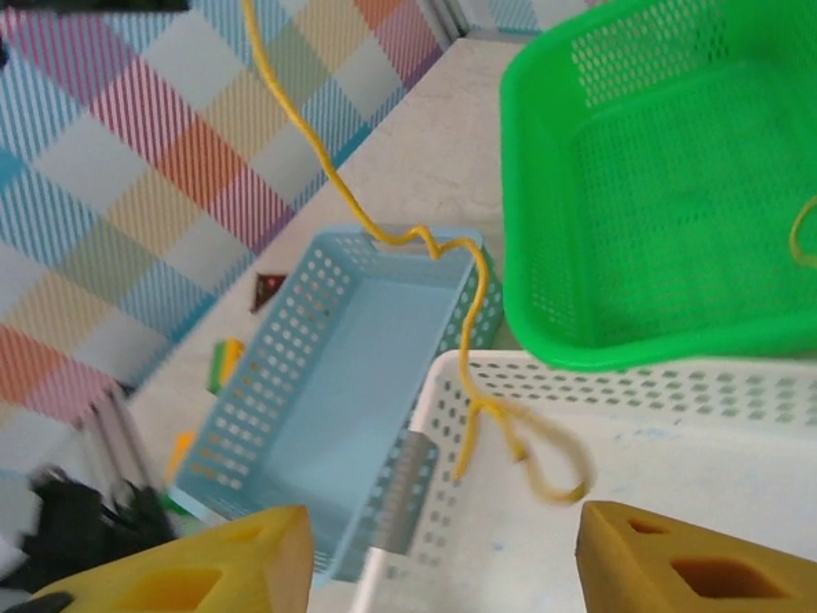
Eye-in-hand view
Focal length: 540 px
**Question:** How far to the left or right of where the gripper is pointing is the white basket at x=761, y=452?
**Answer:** right by 20.6 centimeters

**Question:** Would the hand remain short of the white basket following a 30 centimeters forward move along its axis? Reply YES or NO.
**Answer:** NO

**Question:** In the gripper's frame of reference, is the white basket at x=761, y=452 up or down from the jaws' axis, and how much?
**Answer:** down by 14.9 centimeters

